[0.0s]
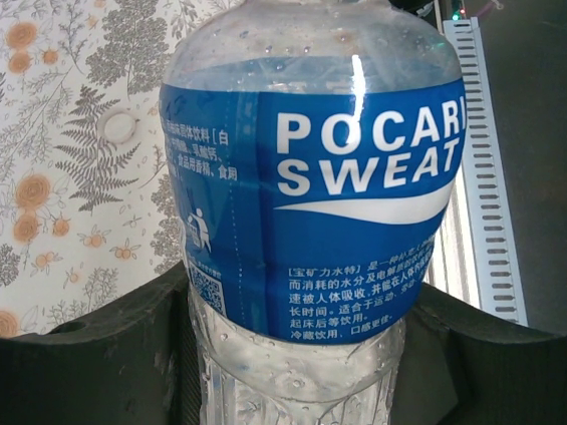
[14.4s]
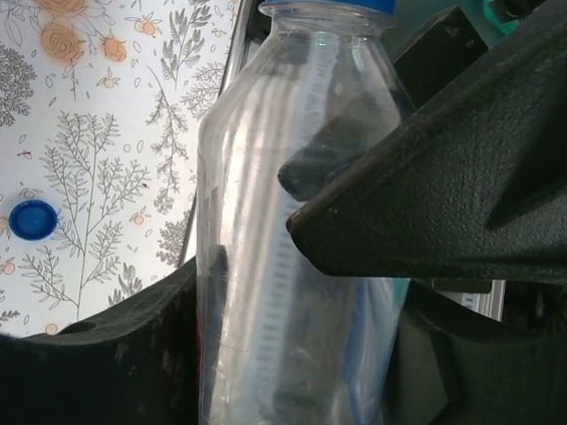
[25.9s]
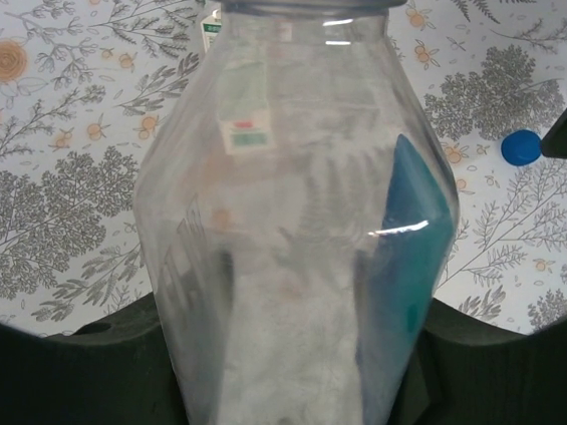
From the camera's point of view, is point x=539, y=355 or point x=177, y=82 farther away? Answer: point x=177, y=82
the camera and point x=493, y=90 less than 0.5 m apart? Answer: yes
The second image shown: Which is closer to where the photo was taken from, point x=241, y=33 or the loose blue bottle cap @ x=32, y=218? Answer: the loose blue bottle cap @ x=32, y=218
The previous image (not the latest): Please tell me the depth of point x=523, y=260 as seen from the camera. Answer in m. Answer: approximately 0.068 m
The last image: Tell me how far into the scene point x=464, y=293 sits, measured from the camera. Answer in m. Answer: approximately 0.328 m
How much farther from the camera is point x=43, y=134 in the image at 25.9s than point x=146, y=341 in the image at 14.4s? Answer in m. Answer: 0.267 m
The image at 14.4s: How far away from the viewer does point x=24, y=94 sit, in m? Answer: approximately 0.296 m
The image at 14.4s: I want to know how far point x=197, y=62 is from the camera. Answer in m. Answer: approximately 0.374 m
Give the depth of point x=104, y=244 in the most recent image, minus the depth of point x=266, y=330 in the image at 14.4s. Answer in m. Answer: 0.246 m
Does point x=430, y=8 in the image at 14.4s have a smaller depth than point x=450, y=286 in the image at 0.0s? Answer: no
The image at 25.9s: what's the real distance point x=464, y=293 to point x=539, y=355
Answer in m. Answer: approximately 0.320 m
